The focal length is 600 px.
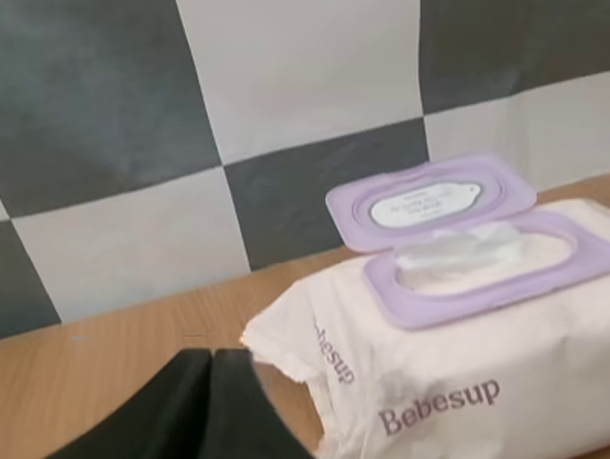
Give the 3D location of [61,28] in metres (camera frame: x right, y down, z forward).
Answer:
(-0.152, -0.126, 0.360)

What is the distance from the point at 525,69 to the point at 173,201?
10.78 inches

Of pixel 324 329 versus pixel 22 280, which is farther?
pixel 22 280

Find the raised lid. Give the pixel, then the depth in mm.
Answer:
[434, 204], 354 mm

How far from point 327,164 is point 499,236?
183mm

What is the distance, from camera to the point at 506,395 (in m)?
0.245

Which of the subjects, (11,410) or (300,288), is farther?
(11,410)

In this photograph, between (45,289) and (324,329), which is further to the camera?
(45,289)

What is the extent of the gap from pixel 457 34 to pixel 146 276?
0.934 ft

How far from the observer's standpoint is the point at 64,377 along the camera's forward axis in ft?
1.295

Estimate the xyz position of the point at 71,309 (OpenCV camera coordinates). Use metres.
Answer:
(-0.180, 0.062, 0.450)

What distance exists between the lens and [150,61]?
15.12 inches

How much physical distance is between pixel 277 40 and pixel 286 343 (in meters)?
0.199

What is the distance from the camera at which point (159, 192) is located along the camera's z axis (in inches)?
16.82

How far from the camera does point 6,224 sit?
0.411 metres

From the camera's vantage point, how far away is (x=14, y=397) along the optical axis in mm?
386

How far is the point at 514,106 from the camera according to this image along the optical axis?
0.454m

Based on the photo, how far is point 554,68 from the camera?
17.31 inches
